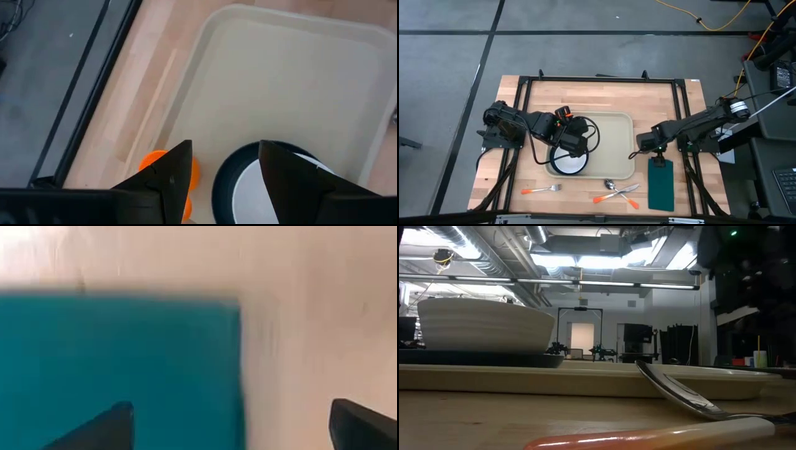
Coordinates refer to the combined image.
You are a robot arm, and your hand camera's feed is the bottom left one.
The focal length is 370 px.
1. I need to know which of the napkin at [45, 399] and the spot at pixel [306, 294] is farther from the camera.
The napkin at [45, 399].
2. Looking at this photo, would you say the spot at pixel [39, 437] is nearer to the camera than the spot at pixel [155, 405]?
Nope.
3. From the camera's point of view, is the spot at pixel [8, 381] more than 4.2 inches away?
Yep.
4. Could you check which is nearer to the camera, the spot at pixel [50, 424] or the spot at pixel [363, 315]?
The spot at pixel [363, 315].
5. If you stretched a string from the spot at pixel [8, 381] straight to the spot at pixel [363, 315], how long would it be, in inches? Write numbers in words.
Seven inches.
